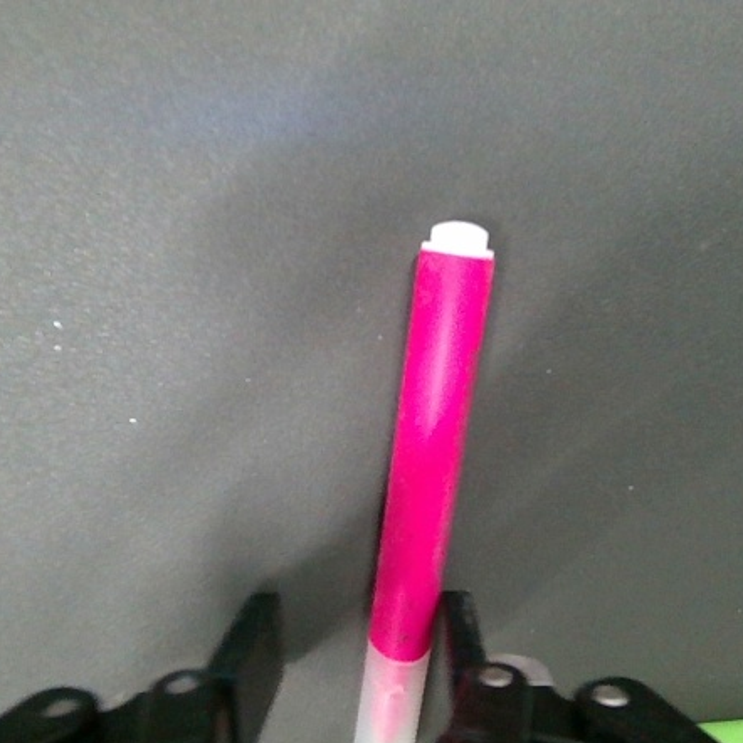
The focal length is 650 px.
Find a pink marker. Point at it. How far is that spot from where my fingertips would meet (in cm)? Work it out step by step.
Where the fingertips would meet: at (362, 656), depth ≈ 16.4 cm
Pink marker: at (456, 261), depth ≈ 13.1 cm
Forward = object depth - fingertip depth = 13.1 - 16.4 = -3.3 cm
Right of the fingertips ≈ 2.1 cm
Down from the fingertips ≈ -9.2 cm
Straight-line distance = sqrt(forward^2 + right^2 + down^2) = sqrt((-3.3)^2 + 2.1^2 + (-9.2)^2) = 10.0 cm
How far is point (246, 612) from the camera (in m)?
0.149
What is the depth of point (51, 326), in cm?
13.5
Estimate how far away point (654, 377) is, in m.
0.156
